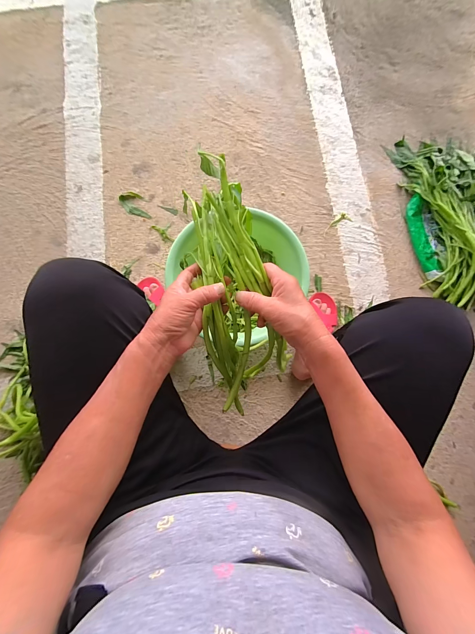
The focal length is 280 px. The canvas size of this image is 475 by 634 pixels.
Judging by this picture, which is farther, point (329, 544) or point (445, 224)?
point (445, 224)

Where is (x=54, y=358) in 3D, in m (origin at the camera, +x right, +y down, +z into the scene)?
(-0.217, 0.050, 0.334)

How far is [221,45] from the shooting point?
0.896m

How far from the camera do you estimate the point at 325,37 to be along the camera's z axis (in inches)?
35.91

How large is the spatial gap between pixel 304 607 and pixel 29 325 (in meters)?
0.380

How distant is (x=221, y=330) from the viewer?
1.261ft

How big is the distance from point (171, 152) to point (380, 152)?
64.5 cm

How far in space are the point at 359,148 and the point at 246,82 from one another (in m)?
0.410

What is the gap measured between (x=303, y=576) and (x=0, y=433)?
822 mm

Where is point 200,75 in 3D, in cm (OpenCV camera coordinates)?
(-11.7, -75.7, 88.2)

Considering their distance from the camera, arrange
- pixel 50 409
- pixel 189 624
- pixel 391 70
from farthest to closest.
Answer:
pixel 391 70, pixel 50 409, pixel 189 624

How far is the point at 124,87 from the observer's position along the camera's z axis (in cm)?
87.0

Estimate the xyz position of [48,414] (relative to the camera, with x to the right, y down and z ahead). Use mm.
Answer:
(-226, 117, 335)

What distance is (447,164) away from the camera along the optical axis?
83.6 centimetres

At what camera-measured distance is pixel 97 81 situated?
0.869 m

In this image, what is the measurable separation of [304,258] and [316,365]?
0.430 m

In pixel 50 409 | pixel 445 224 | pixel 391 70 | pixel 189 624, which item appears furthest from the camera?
pixel 391 70

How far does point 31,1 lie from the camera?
0.879 m

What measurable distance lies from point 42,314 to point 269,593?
0.351 metres

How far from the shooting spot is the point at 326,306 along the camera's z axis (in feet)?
2.561

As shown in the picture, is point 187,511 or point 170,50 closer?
point 187,511

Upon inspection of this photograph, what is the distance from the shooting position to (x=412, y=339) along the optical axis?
350 millimetres

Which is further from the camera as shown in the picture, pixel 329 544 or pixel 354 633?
pixel 329 544
